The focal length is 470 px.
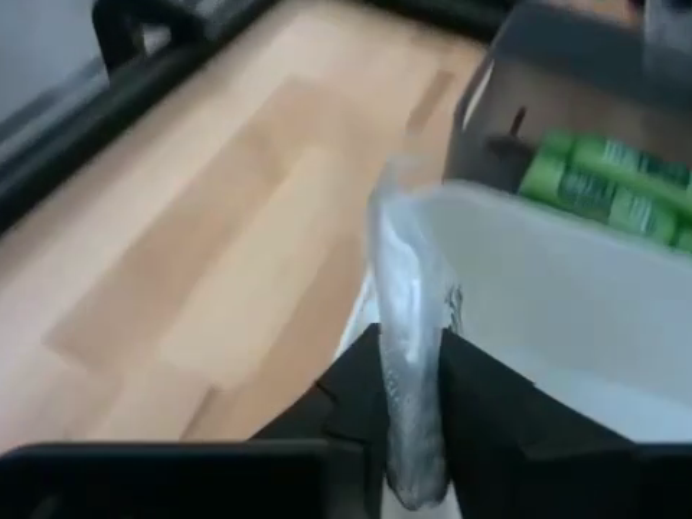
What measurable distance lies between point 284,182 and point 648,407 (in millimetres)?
211

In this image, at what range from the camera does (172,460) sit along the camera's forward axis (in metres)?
0.036

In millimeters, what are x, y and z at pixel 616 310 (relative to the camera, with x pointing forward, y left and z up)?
(174, -104, -20)

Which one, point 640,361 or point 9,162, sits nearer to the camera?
point 640,361

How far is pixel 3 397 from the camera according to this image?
0.187m

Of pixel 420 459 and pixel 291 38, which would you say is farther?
pixel 291 38

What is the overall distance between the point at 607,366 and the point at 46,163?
28.7cm

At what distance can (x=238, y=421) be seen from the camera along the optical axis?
0.187 metres

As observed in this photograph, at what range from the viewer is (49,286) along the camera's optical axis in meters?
0.217

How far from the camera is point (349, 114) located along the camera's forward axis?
0.309m

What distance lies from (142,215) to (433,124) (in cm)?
18.8

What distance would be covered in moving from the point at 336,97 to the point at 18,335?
22.6cm

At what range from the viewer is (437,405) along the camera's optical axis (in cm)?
9.0

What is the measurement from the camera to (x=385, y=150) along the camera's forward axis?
0.290m

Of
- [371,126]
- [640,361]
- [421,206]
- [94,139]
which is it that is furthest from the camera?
[371,126]

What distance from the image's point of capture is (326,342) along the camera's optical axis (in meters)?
0.211

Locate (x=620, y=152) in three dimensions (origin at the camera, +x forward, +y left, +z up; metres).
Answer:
(0.259, -0.157, 0.062)

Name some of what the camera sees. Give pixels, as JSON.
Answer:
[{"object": "white crinkly packet", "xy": [405, 312]}]
